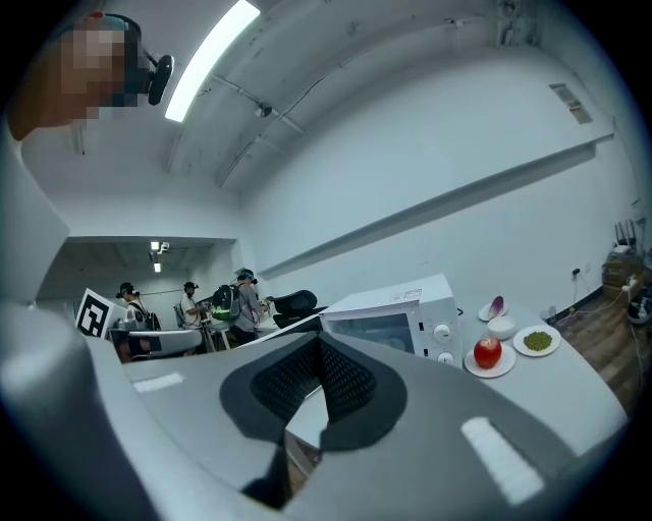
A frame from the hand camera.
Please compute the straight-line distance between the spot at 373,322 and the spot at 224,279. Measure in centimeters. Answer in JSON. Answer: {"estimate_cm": 351.6}
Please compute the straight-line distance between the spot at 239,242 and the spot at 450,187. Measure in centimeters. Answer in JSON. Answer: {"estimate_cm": 281.3}
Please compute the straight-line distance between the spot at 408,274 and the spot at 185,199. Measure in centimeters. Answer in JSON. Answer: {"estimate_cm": 306.7}
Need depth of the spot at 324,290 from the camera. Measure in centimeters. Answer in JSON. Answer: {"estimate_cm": 185.8}
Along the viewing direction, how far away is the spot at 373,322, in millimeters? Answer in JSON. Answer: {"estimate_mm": 699}
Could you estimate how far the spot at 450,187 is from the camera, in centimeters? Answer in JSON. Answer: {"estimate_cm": 95.7}
